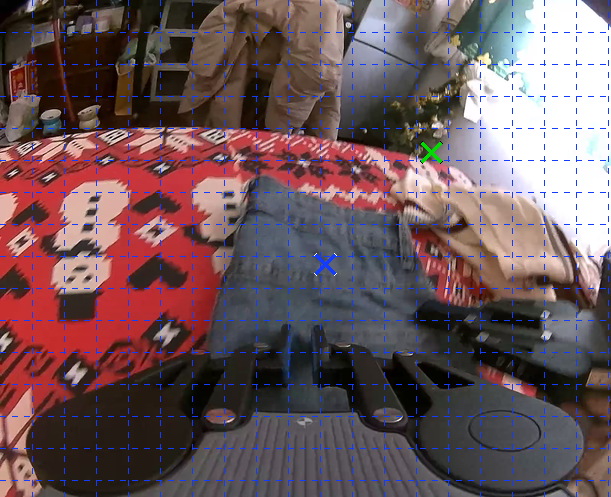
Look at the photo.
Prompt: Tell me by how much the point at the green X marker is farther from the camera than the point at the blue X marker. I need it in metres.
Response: 1.159 meters

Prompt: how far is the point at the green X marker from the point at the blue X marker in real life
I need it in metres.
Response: 1.485 meters

